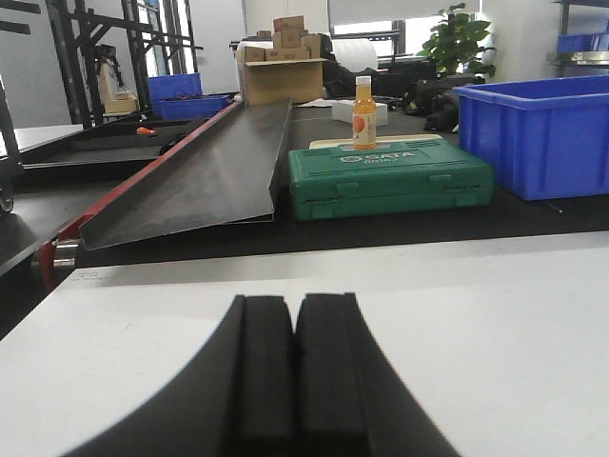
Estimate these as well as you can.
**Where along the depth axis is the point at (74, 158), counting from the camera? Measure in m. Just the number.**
2.230

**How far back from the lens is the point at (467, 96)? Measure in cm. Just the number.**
97.6

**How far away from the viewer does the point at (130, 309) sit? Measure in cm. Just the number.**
63.9

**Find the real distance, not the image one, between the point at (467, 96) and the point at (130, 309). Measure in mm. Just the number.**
764

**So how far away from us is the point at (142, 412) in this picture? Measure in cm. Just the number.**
7.6

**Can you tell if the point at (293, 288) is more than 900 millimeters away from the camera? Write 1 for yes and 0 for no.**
0

